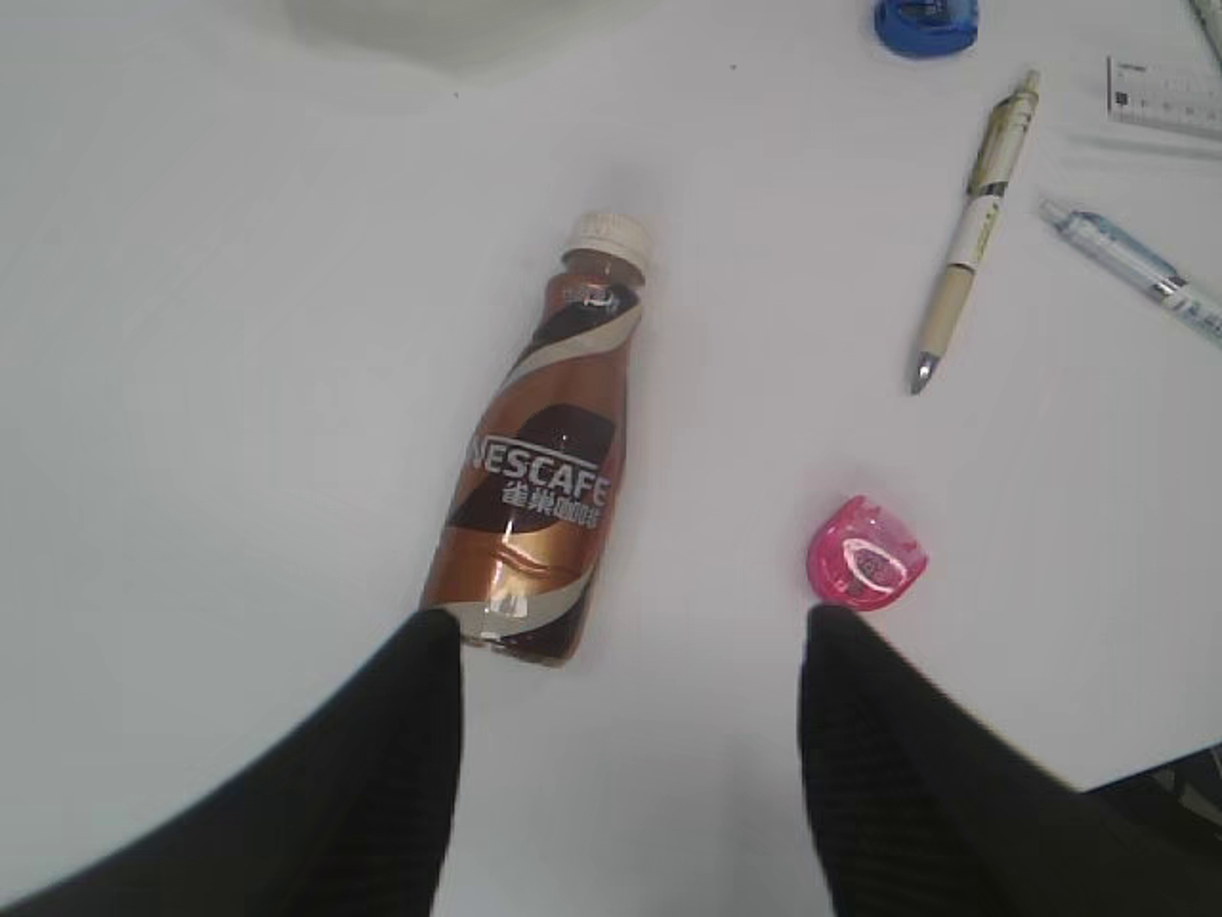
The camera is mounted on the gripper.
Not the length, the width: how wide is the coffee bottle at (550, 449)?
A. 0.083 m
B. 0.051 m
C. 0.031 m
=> B
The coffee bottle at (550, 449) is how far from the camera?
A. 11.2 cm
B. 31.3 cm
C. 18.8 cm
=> B
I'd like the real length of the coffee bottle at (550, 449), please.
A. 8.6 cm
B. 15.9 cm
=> B
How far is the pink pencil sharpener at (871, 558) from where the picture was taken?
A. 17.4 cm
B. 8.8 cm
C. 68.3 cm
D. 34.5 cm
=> D
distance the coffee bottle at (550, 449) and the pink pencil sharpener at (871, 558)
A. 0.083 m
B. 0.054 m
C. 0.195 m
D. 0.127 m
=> D
